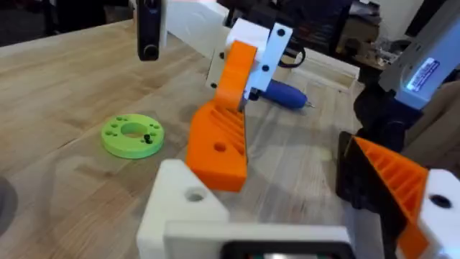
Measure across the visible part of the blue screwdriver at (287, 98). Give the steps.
Real size ~ 4.7 cm
Edges: (284, 106), (293, 87)
Apparent size = sqrt((293 - 284)**2 + (106 - 87)**2) = 21 px
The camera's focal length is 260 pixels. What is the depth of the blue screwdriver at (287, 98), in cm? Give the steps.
Distance = focal length * real size / apparent size = 260 * 4.7 / 21 = 58.2 cm
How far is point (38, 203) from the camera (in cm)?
29.7
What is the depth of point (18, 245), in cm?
25.9
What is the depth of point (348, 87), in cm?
78.0
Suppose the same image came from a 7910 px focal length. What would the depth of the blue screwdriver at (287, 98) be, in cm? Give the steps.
Distance = focal length * real size / apparent size = 7910 * 4.7 / 21 = 1770.3 cm
